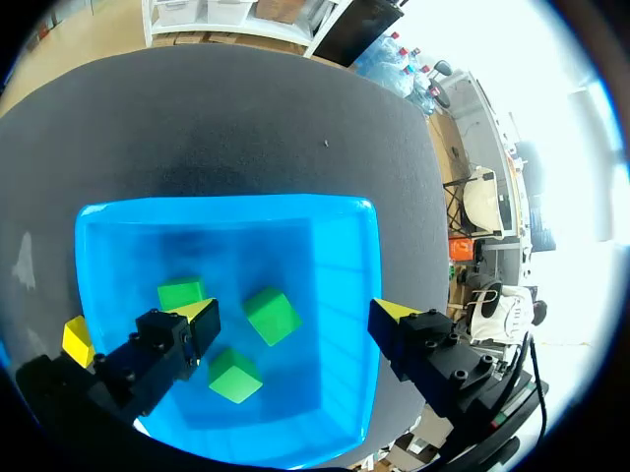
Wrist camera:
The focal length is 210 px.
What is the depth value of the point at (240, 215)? It's 8.9 centimetres away.
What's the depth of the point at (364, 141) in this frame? It's 21.7 centimetres away.
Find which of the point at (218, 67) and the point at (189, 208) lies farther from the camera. Looks like the point at (218, 67).
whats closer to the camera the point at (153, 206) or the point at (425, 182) Should be the point at (153, 206).
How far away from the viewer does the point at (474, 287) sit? I'd say 147.3 centimetres.
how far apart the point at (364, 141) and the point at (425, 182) I get 11.8 centimetres.
